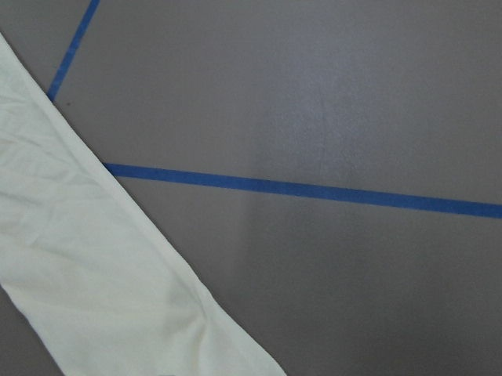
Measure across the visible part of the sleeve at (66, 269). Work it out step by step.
True size ≈ 10.6 cm
Edges: (19, 309), (139, 208)
Apparent size = √((139 - 19)² + (309 - 208)²) = 157 px
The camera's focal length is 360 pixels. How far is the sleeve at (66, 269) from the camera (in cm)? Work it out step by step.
Distance = focal length × true size / apparent size = 360 × 10.6 / 157 = 24.3 cm
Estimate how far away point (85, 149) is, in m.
0.292
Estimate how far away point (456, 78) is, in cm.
28.5
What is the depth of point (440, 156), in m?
0.261
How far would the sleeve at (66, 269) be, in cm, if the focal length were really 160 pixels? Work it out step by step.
Distance = focal length × true size / apparent size = 160 × 10.6 / 157 = 10.8 cm
